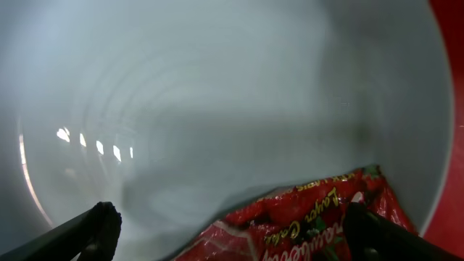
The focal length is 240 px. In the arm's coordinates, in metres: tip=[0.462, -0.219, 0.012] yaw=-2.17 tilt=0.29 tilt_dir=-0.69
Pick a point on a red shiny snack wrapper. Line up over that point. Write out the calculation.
Red shiny snack wrapper: pixel (286, 228)
Spot straight below the gripper: (230, 199)
Error right in the image ≈ 0.023 m
Error up in the image ≈ -0.007 m
Image right, in the arm's axes = (cos(yaw), sin(yaw)) = (cos(-2.17), sin(-2.17)) = (-0.564, -0.826)
Image up, in the arm's axes = (-sin(yaw), cos(yaw)) = (0.826, -0.564)
Move = error right × image right + error up × image up = 0.023 × (-0.564, -0.826) + (-0.007) × (0.826, -0.564) = (-0.019, -0.015) m
Target = tip + move = (0.462, -0.219) + (-0.019, -0.015) = (0.443, -0.234) m
Distance to move = √((-0.019)² + (-0.015)²) = 0.024 m
Lined up before moving (within 0.02 m)? 0.024 ≥ 0.02, so no
